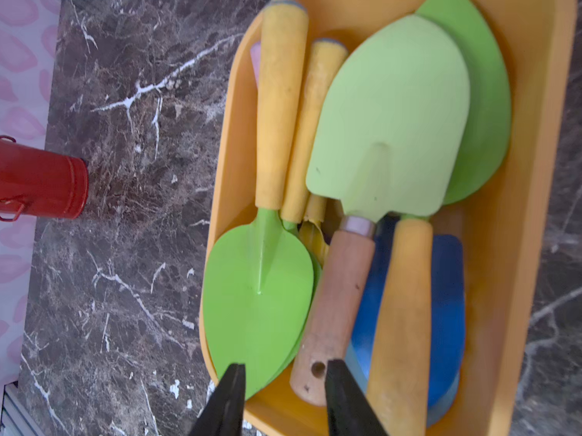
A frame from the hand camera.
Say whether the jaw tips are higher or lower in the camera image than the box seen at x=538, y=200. In the camera image, the jaw tips appear lower than the box seen at x=538, y=200.
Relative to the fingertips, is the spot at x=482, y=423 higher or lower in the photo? The spot at x=482, y=423 is lower in the photo.
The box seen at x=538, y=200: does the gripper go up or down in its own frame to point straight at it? You'd move up.
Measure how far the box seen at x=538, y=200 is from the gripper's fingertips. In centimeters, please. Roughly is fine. I'd put it at 11cm.
